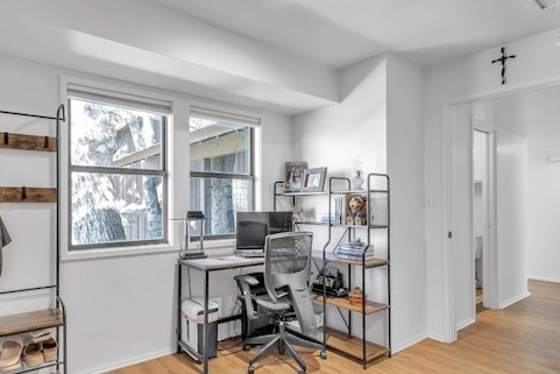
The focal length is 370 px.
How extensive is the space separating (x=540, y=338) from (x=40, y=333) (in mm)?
4364

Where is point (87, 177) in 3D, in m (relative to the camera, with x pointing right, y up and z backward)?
(-1.52, 0.07, -2.79)

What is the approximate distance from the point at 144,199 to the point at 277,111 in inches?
66.7

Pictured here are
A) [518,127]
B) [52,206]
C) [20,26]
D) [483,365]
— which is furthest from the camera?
[518,127]

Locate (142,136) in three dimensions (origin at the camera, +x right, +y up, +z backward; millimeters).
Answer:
(-1203, 435, -3139)

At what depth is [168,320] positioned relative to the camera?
304 centimetres

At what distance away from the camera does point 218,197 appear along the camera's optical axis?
3.66 metres

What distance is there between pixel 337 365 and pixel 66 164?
102 inches

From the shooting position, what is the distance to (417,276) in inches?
140

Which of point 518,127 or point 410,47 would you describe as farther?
point 518,127

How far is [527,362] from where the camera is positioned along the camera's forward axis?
313 centimetres

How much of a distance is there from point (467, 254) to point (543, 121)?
223 centimetres

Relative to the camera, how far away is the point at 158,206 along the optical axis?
3.20m

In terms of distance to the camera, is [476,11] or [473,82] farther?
[473,82]

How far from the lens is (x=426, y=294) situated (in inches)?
143

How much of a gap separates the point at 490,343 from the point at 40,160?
164 inches

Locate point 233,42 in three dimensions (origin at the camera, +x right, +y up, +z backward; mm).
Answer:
(-365, 1099, -2846)

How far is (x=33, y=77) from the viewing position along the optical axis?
2.46m

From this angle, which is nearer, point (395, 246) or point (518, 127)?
point (395, 246)

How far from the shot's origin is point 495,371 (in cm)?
296

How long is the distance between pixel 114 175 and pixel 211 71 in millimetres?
1154

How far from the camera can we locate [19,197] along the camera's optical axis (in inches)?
91.9

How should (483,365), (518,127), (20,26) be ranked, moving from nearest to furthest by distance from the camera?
(20,26) < (483,365) < (518,127)
